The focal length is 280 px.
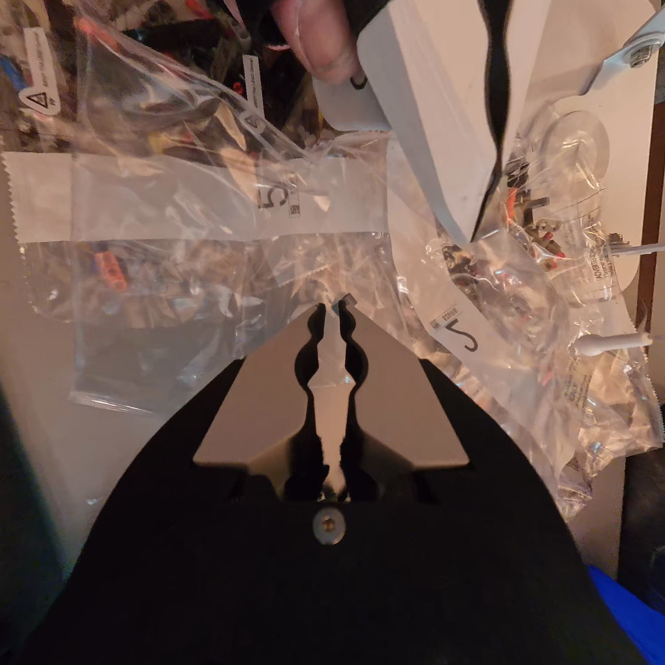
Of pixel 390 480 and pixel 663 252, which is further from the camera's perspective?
pixel 663 252

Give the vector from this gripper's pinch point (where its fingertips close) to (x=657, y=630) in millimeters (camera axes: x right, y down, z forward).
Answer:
(288, 279, 95)

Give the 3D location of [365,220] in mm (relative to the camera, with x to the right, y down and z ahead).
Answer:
(18, -60, 149)

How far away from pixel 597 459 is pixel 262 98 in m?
0.38

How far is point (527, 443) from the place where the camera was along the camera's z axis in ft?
0.53

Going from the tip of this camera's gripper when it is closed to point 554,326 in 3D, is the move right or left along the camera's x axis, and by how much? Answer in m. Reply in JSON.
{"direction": "right", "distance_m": 0.143}

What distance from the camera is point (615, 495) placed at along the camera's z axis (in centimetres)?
30.1

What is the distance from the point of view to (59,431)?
0.18 m

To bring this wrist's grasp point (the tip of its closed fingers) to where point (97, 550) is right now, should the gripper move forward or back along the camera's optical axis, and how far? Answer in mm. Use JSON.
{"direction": "back", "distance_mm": 103}

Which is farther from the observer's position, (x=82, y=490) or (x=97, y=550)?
(x=82, y=490)

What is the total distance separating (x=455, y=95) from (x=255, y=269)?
0.435 ft

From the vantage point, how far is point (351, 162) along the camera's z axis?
144 mm

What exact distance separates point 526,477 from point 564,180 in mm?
251

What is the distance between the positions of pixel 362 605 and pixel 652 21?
34.4 centimetres

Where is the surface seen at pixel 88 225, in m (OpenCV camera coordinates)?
(-0.120, -0.053, 0.137)

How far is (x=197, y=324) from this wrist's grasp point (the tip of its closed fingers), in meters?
0.10

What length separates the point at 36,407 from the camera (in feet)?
0.57

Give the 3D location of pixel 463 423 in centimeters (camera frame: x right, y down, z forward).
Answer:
(3.4, 2.4, 7.3)

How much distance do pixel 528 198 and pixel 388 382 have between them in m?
0.20

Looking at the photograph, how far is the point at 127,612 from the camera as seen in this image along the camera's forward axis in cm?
4.0

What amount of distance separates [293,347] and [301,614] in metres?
0.07

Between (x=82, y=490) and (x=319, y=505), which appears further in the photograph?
(x=82, y=490)

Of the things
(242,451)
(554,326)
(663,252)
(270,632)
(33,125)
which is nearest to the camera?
(270,632)

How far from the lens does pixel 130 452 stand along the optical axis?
18.9 centimetres

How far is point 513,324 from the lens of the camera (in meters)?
0.16

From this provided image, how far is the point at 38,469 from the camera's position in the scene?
178 mm

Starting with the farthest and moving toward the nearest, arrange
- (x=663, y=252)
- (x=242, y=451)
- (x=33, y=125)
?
1. (x=663, y=252)
2. (x=33, y=125)
3. (x=242, y=451)
